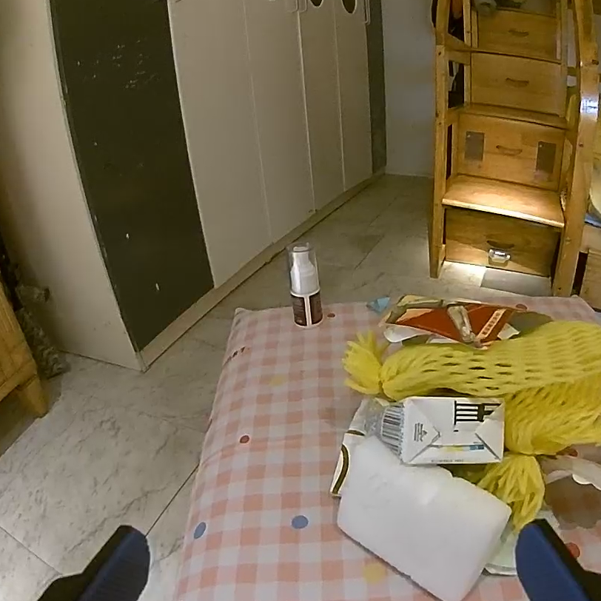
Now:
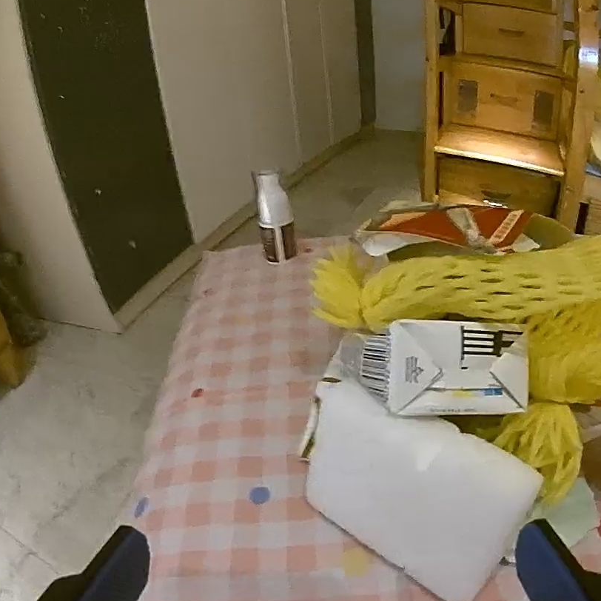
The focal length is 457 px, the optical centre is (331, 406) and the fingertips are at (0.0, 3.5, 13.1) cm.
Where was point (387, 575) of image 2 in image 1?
[398, 582]
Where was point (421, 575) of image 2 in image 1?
[423, 582]
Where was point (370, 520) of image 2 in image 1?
[386, 542]
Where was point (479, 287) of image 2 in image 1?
[468, 373]
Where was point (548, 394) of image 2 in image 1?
[518, 449]
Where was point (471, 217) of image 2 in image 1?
[466, 316]
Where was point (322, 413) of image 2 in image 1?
[349, 460]
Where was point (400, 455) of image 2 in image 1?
[408, 494]
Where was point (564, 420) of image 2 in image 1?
[530, 468]
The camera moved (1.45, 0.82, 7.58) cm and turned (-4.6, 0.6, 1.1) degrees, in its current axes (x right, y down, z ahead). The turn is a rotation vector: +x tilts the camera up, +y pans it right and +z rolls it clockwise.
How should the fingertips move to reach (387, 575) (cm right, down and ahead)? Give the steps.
Match in image 1: (398, 582)
Lens distortion: too large to triangulate
Depth ≈ 21.2 cm
Right of the camera ≈ 2.7 cm
Down from the camera ≈ 8.3 cm
Offset = (right, down, depth) - fingertips = (2.7, 8.3, 21.2) - (0.0, 3.5, 13.1) = (2.7, 4.8, 8.1) cm
If I closed now, would that point be between the fingertips? no
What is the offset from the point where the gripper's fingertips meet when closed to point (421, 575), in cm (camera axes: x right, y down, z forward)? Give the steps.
Match in image 1: (423, 582)
Lens distortion: too large to triangulate
Depth ≈ 19.9 cm
Right of the camera ≈ 4.2 cm
Down from the camera ≈ 7.8 cm
Offset = (right, down, depth) - fingertips = (4.2, 7.8, 19.9) - (0.0, 3.5, 13.1) = (4.2, 4.3, 6.8) cm
If I closed now, would that point be between the fingertips? no
